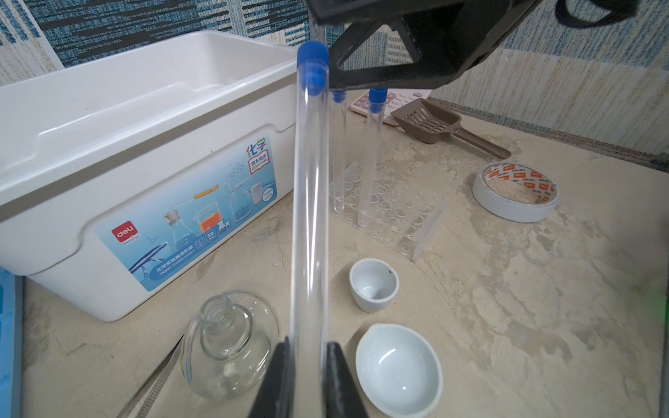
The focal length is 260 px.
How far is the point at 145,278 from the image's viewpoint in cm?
25.0

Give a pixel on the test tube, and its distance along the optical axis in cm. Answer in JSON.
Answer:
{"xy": [309, 224], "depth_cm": 10.3}

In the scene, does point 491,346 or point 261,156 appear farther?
point 261,156

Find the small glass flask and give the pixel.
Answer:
(228,344)

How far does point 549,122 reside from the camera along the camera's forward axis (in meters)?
0.522

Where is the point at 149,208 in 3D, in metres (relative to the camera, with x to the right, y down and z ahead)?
(-0.164, 0.000, 0.219)

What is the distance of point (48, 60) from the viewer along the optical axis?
373mm

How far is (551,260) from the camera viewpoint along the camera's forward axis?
31.4 centimetres

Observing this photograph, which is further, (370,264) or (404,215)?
(404,215)

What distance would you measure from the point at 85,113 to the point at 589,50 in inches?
28.62

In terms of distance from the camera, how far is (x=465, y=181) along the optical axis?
1.337 ft

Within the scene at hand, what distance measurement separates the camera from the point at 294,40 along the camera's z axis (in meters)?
0.706

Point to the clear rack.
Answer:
[389, 208]

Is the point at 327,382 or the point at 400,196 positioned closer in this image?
the point at 327,382

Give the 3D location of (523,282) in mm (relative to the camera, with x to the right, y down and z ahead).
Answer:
(194, 71, 295)

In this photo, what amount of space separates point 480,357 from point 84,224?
0.340m

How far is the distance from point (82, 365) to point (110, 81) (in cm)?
30.9

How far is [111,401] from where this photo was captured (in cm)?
21.0

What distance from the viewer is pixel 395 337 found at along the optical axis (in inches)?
9.28

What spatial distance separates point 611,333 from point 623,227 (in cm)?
15.2
